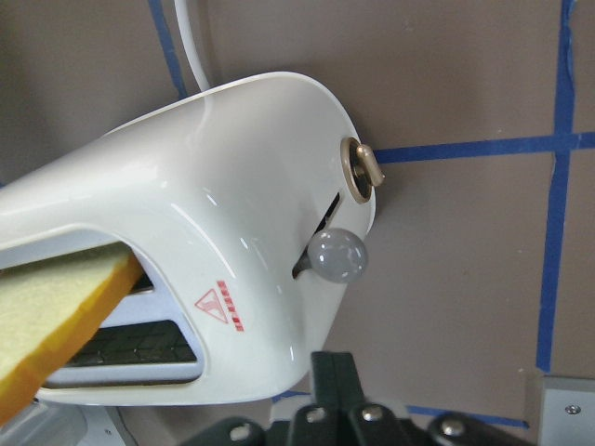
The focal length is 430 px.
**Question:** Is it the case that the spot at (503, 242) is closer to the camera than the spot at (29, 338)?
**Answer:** no

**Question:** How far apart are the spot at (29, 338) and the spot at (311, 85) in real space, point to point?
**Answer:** 0.193 metres

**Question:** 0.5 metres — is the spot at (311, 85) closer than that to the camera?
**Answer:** yes

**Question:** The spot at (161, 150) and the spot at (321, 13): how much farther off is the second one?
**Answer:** 0.084 metres

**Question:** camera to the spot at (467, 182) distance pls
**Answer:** 0.279 metres

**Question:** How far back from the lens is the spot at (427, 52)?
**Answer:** 0.249 metres

